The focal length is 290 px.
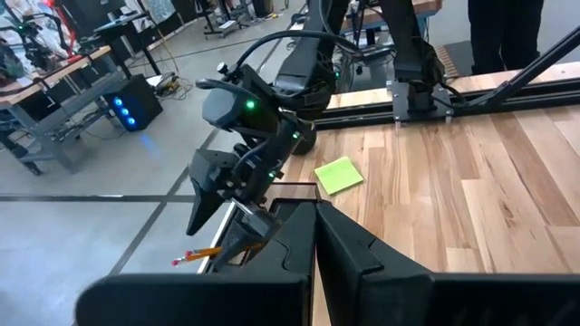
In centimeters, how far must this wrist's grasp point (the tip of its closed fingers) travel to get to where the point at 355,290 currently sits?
4.7

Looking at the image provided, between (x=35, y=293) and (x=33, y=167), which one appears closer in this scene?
(x=35, y=293)

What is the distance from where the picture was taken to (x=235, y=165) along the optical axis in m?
0.336

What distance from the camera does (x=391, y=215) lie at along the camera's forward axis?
0.505m

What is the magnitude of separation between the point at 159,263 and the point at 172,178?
2.724ft

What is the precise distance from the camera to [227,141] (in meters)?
2.591

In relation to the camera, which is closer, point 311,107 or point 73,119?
point 311,107

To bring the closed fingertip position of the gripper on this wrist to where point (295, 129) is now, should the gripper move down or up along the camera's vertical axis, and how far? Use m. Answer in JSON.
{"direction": "up", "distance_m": 0.062}

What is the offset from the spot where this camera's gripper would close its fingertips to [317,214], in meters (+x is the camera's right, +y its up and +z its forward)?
(-0.002, 0.004, -0.015)

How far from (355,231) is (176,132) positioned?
3196 mm

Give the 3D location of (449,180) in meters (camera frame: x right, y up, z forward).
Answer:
(0.283, -0.027, 0.527)

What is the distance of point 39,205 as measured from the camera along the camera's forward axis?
2.612 m

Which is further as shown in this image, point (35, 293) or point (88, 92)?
point (88, 92)

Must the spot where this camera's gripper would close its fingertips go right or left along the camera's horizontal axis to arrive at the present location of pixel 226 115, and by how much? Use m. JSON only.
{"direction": "left", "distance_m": 0.079}

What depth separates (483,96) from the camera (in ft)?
2.068

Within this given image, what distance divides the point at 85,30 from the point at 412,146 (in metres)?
4.062

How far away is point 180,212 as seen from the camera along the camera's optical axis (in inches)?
79.08

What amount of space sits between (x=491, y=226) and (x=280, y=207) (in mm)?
324

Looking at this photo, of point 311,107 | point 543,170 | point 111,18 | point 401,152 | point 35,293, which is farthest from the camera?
point 111,18

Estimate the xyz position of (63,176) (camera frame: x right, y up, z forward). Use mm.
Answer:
(-2300, -104, 2928)

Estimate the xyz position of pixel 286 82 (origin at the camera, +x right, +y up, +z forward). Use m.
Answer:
(-0.006, 0.095, 0.337)

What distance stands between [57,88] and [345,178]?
11.961ft

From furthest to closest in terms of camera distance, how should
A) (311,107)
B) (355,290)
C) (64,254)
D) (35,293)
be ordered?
(64,254) > (35,293) > (311,107) > (355,290)

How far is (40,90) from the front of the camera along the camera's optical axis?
257.9cm

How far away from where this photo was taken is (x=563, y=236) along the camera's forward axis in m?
0.398

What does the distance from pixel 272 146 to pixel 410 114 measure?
1.520ft

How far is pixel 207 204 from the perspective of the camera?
33.2 cm
